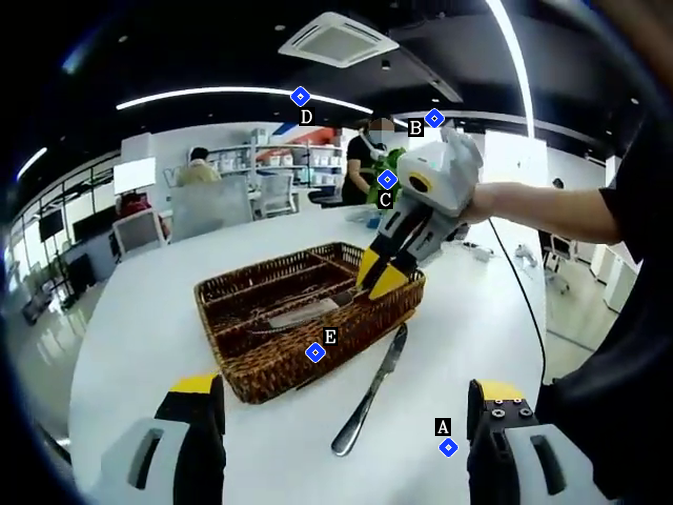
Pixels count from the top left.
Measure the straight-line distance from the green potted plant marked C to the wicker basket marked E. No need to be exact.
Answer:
0.7 meters
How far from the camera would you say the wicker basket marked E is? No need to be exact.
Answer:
0.2 meters
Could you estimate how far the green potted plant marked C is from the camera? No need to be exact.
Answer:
0.7 meters
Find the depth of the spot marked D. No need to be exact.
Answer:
3.2 meters
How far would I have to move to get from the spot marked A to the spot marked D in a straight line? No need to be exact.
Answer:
4.8 meters
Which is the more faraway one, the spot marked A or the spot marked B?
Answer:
The spot marked B
